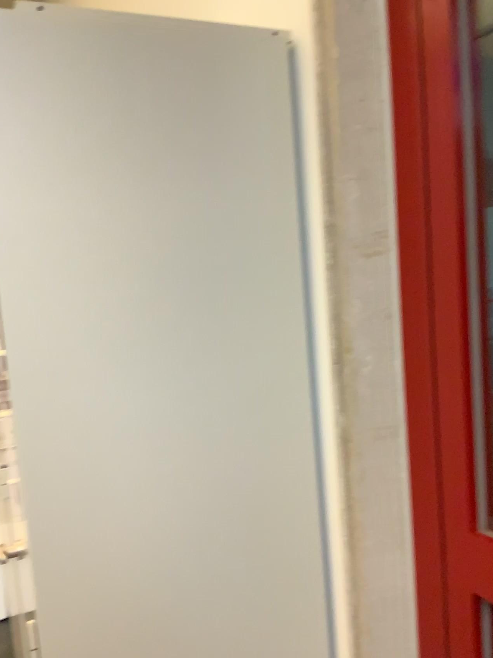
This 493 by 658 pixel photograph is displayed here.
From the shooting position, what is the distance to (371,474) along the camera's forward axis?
3.41ft

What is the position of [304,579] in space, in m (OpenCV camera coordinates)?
(0.11, 0.46, 1.12)

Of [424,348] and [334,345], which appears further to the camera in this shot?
[334,345]

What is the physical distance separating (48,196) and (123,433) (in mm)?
375

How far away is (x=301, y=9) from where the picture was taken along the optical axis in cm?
109

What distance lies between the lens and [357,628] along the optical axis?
1077mm

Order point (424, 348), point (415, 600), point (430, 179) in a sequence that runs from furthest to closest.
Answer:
point (415, 600) > point (424, 348) > point (430, 179)

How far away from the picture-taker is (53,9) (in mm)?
915

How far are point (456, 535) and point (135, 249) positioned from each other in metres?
0.66

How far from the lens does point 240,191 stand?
1.03m

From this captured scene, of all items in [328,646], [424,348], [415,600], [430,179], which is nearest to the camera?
[430,179]

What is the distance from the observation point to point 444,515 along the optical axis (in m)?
0.96

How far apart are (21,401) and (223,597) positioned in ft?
1.55

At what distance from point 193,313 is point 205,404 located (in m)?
0.15

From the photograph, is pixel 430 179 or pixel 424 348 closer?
pixel 430 179

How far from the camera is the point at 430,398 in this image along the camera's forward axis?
3.15 ft

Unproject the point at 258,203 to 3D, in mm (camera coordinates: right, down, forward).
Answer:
(20, -213, 1044)

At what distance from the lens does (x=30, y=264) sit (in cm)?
90

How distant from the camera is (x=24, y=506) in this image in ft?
3.09

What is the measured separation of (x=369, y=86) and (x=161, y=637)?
3.12 ft

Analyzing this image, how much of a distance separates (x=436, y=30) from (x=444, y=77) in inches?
2.7

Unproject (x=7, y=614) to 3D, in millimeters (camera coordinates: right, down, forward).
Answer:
(-1087, 1297, 2818)

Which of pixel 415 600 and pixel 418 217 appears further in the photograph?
pixel 415 600
